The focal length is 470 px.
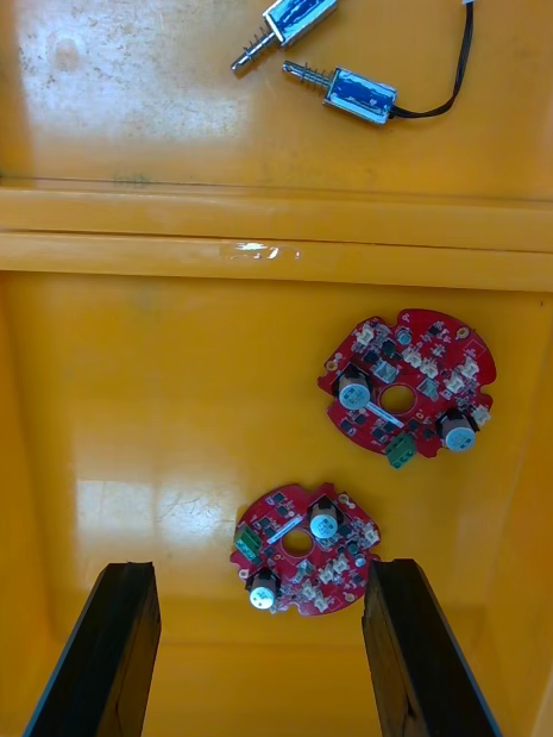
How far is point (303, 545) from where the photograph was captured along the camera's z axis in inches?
11.80

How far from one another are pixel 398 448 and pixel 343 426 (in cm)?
3.3

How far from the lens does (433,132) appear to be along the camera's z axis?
0.223 meters

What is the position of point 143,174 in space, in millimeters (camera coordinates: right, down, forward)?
(-66, -97, 228)

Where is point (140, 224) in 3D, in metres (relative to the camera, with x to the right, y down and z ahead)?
(-0.052, -0.055, 0.175)

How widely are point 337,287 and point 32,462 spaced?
213mm

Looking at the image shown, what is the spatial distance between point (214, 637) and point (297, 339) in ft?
0.750

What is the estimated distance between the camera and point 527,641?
28.0 centimetres

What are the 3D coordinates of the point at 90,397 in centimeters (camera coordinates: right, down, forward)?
(-10.8, 1.7, 27.0)

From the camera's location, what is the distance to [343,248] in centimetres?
17.8

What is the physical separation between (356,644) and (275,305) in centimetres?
25.3

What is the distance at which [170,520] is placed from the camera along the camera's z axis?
0.301m

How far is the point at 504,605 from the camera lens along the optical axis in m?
0.306

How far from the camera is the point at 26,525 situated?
0.291 metres

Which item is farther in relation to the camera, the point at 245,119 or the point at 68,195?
the point at 245,119

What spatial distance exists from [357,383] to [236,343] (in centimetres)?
6.9

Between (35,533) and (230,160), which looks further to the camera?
(35,533)

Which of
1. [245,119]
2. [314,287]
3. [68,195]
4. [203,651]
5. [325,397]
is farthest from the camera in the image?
[203,651]

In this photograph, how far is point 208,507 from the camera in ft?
0.976

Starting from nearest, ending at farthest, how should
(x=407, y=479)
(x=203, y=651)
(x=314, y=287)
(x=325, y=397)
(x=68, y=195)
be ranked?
1. (x=68, y=195)
2. (x=314, y=287)
3. (x=325, y=397)
4. (x=407, y=479)
5. (x=203, y=651)

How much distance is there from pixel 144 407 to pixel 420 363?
0.515 feet

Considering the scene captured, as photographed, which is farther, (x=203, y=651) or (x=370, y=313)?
(x=203, y=651)

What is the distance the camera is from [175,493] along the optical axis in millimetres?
294
